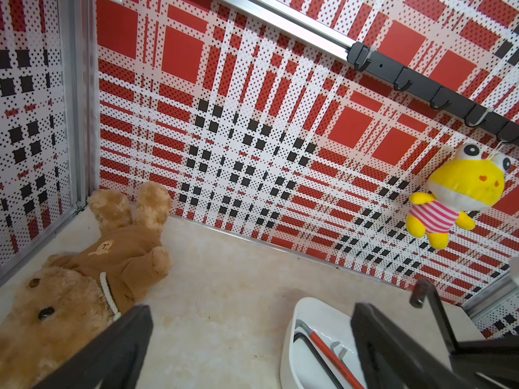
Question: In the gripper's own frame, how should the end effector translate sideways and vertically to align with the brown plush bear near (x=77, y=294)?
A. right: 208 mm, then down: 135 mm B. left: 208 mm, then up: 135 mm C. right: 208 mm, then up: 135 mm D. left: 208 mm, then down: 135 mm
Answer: D

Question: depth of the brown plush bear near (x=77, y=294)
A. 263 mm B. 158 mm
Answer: A

